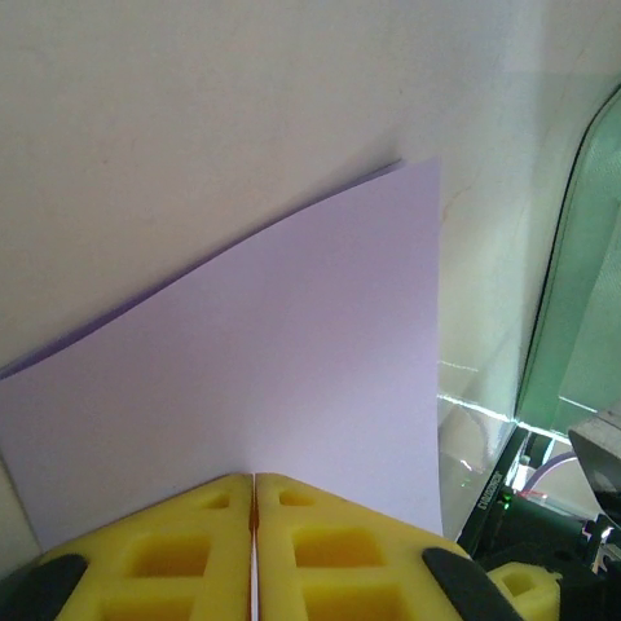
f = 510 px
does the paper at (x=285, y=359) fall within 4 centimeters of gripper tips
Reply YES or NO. YES
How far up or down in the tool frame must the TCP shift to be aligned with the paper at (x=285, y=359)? 2.3 centimeters up
